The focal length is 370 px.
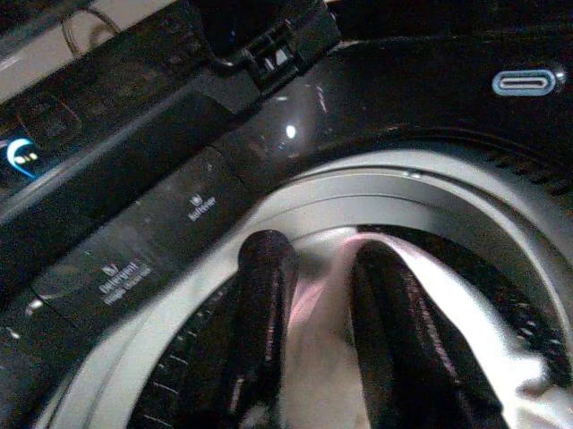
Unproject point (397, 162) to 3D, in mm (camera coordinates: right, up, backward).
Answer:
(107, 53, -354)

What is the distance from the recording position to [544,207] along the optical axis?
28.6 cm

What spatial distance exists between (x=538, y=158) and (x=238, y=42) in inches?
10.83

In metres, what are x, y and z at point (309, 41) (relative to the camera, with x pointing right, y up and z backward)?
(0.020, 0.164, -0.339)

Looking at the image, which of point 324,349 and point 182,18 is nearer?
point 324,349

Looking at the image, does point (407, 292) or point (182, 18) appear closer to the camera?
point (407, 292)

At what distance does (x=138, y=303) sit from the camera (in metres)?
0.355

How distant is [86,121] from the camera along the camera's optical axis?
0.909ft

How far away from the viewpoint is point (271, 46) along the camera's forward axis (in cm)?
32.4

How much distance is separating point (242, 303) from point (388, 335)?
0.092 feet

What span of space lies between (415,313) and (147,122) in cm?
27.1

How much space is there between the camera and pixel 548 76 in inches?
10.04

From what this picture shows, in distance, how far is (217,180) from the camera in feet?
1.202

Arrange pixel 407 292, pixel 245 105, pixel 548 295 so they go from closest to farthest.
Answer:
pixel 407 292, pixel 548 295, pixel 245 105

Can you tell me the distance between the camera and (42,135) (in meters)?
0.270

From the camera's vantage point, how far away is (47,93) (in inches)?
11.15

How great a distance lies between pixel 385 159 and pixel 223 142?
0.163 meters

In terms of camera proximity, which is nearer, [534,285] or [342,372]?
[342,372]

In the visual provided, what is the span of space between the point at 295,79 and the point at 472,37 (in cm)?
16.4

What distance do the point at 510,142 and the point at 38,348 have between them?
44.5 centimetres

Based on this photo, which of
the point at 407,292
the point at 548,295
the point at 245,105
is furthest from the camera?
the point at 245,105

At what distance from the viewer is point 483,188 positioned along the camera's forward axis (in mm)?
306

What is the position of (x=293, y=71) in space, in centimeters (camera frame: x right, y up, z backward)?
(0.5, 13.9, -34.5)
